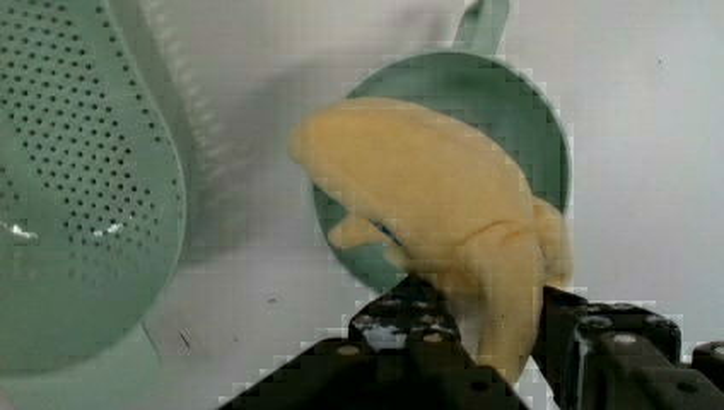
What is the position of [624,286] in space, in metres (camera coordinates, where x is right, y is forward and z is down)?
(0.144, 0.302, 0.049)

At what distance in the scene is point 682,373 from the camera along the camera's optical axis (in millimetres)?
93

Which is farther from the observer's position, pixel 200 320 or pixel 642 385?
pixel 200 320

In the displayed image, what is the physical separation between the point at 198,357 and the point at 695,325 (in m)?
0.286

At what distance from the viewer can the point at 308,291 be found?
314mm

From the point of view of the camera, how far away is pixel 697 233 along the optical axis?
0.996 feet

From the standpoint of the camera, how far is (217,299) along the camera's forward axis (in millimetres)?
317

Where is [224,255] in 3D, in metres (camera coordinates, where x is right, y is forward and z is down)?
(-0.088, 0.318, 0.033)

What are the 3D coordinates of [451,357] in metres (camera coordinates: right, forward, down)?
(0.016, 0.104, 0.031)

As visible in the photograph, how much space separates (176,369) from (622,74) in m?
0.313

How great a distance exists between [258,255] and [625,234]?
0.215 meters

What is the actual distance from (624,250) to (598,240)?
0.015 metres

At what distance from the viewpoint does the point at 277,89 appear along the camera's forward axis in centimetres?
31.4

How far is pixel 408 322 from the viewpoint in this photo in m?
0.123

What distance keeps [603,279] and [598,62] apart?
0.412 feet

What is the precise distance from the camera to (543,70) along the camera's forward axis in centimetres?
31.0

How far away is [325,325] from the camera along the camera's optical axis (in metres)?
0.311

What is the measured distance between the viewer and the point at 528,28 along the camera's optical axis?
1.012 feet

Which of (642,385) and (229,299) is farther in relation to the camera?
(229,299)

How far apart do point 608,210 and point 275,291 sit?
0.201m

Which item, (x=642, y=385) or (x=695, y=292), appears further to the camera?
(x=695, y=292)
